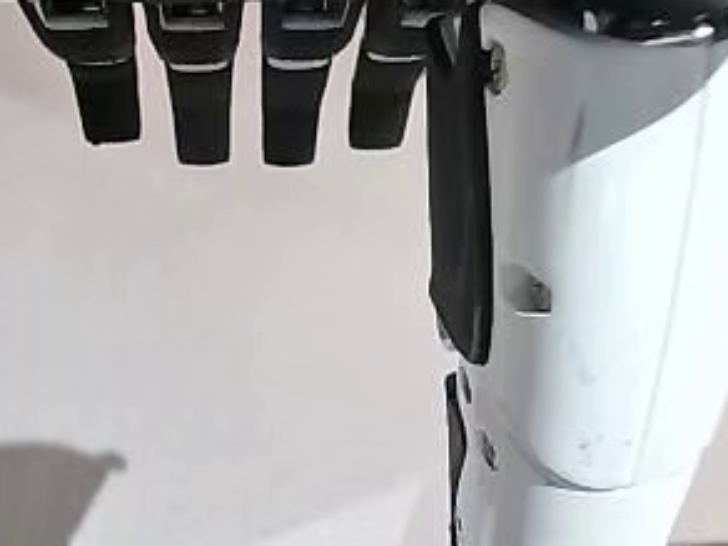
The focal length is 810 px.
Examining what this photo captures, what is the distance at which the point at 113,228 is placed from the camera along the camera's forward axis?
0.599m

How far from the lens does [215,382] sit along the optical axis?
23.30 inches

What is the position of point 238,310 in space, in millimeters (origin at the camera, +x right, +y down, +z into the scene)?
(-97, 29, 616)

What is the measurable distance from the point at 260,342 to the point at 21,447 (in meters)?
0.185

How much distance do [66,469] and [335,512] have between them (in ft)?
0.630

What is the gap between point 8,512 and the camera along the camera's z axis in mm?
514

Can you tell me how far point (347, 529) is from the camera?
595mm

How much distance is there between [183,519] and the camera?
55.3 centimetres

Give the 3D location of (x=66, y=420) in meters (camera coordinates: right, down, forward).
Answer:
(-0.205, 0.102, 0.545)

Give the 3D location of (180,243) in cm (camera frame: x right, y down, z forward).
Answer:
(-14.2, -2.3, 61.5)

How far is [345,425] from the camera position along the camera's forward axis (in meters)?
0.619

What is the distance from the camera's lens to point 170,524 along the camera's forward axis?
0.550 metres

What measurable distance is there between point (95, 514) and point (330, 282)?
0.246 m

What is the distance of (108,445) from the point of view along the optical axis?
21.67 inches

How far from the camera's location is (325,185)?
0.682 meters
